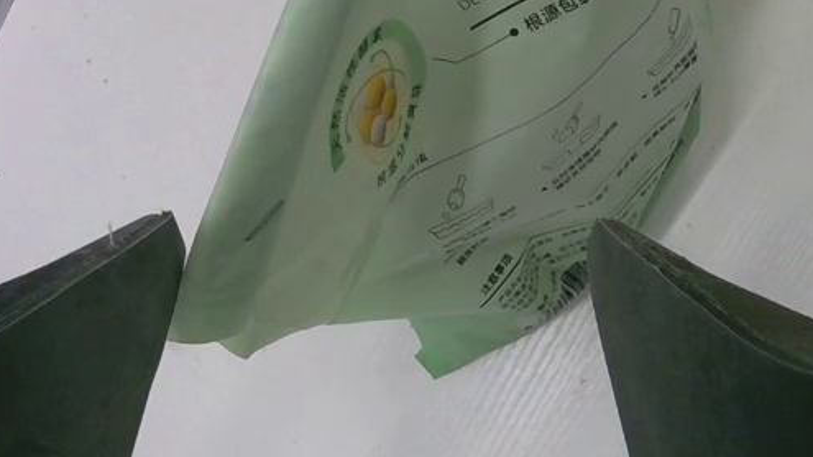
the bag near (473, 101) left/right of gripper: right
the bag near (473, 101) forward separation from fingertips along the tool axis: 0.08 m
